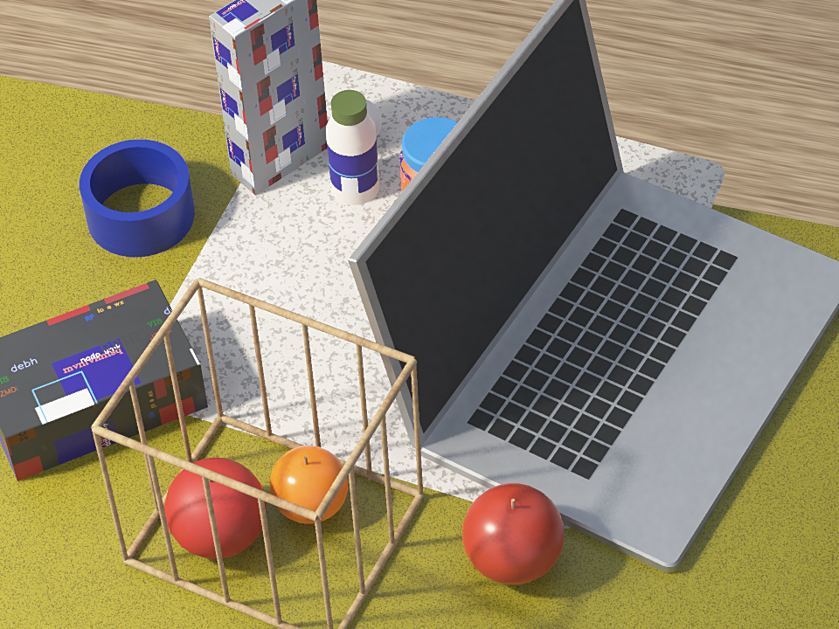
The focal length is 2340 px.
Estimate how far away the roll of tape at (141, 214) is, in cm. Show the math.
True span ≈ 10.5 cm
Edges: (125, 140), (150, 255)
Apparent span = √((150 - 125)² + (255 - 140)²) = 118 px
Distance from the camera = focal length × true span / apparent span = 2340 × 10.5 / 118 = 208.2 cm
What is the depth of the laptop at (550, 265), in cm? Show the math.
True span ≈ 35.3 cm
Edges: (424, 164), (761, 434)
Apparent span = √((761 - 424)² + (434 - 164)²) = 432 px
Distance from the camera = focal length × true span / apparent span = 2340 × 35.3 / 432 = 191.2 cm
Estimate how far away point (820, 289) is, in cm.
195.2
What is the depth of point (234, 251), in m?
2.015
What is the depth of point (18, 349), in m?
1.879
